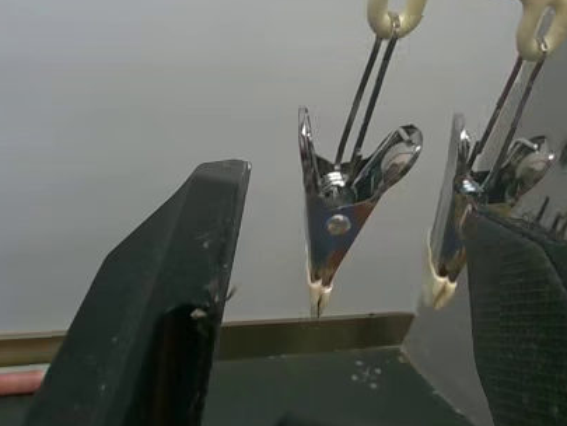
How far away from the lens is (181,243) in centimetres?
7.4

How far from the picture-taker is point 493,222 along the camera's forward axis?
0.095 m

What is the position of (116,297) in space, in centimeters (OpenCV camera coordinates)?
(-2.0, 1.0, 7.0)

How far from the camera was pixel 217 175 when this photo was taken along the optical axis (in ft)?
0.296

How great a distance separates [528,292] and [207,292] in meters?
0.046

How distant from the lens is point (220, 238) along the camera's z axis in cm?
7.5

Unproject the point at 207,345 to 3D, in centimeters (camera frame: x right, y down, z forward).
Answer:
(-0.9, 1.6, 6.8)

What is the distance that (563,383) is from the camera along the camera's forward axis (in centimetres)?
6.8

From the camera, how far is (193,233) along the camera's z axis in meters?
0.075

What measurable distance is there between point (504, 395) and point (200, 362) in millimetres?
46

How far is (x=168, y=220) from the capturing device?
8.0 cm

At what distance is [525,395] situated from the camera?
0.076 m

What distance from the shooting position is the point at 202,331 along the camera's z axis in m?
0.066

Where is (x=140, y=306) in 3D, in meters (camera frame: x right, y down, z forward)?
(-0.017, 0.011, 0.066)
